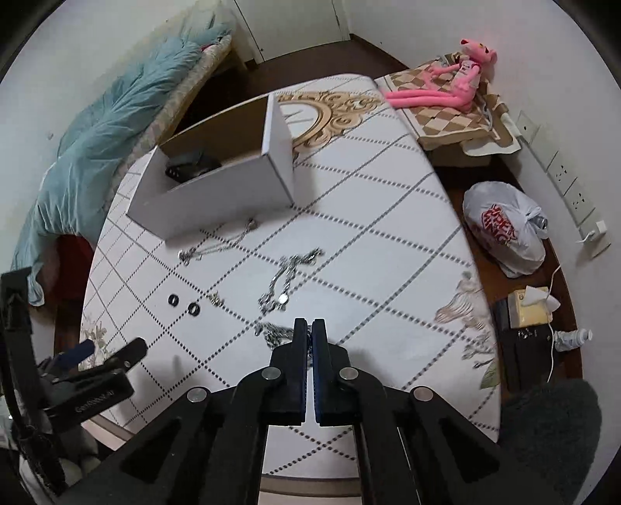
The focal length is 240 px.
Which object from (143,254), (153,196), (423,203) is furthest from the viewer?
(143,254)

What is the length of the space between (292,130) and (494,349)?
33.0 cm

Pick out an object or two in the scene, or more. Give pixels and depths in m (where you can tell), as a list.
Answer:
- pink plush toy (453, 80)
- tissue box (527, 307)
- white plastic bag (501, 229): 0.413 m
- thick silver chain (273, 333)

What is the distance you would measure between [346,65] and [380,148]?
1.602 meters

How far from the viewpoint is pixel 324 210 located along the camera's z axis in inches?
8.58

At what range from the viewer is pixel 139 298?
0.245m

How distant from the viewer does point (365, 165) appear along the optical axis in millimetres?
228

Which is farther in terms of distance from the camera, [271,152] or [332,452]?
[271,152]

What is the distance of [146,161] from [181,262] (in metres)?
0.348

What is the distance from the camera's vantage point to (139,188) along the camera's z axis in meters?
0.223

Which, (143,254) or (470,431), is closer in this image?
(470,431)

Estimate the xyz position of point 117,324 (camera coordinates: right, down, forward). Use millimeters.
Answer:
(-261, 82, 241)

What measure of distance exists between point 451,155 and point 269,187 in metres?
0.615

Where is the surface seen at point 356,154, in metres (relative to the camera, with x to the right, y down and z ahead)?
(0.053, -0.119, 0.237)

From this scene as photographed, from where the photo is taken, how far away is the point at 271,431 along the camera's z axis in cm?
15.2

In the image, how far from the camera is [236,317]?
0.652 feet

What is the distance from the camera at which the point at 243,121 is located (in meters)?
0.247

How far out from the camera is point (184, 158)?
0.795 feet
